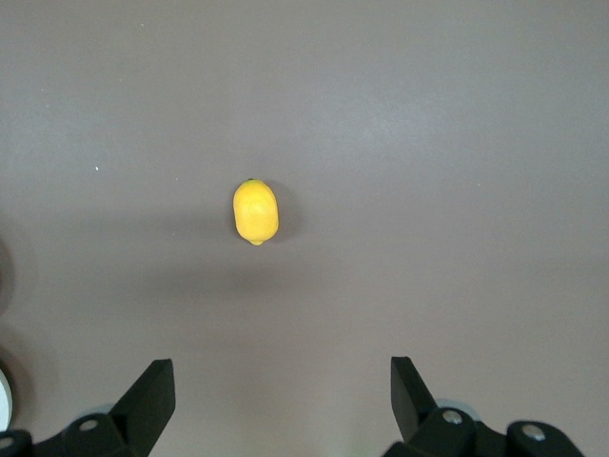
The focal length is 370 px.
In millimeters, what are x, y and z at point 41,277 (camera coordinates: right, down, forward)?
(-419, 75, 576)

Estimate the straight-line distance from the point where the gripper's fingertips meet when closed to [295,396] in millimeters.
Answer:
493

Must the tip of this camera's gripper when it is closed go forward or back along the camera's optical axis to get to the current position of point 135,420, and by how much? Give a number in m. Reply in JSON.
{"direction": "back", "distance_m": 0.047}

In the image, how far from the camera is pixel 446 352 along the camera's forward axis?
589 millimetres

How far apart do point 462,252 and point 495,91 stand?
0.775ft

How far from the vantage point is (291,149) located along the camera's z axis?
1.759 ft

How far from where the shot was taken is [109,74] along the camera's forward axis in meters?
0.521

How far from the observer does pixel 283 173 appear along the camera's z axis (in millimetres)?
543

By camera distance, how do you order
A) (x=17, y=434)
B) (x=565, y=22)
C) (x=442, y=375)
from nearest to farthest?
(x=17, y=434)
(x=565, y=22)
(x=442, y=375)

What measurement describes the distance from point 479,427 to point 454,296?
505mm

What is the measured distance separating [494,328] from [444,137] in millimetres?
311

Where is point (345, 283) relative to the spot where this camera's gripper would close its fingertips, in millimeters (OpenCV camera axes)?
(71, 23, 407)

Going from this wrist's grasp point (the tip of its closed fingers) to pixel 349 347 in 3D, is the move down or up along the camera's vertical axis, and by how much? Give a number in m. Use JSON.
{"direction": "down", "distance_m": 0.129}

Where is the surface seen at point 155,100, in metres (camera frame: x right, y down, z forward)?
(-0.218, -0.186, 0.526)

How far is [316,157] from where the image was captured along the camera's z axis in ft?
1.764

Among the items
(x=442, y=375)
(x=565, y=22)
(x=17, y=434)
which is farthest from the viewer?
(x=442, y=375)

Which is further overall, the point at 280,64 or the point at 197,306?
the point at 197,306

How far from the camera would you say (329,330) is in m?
0.585

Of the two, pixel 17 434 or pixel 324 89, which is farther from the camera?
pixel 324 89

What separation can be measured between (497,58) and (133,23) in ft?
1.674

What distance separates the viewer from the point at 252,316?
582mm

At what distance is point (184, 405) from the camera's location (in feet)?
2.004

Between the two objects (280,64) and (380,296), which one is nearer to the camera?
(280,64)

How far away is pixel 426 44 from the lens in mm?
508

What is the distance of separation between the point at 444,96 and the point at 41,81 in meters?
0.578

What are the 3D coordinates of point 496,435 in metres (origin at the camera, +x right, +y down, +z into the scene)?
(0.054, 0.058, 0.103)

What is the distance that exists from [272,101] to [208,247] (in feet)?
0.774
